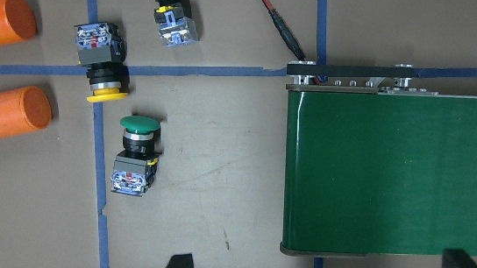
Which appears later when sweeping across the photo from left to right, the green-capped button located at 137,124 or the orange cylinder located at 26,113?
the green-capped button
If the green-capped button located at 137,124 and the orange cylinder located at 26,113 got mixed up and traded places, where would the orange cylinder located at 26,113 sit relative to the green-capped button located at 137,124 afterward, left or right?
right
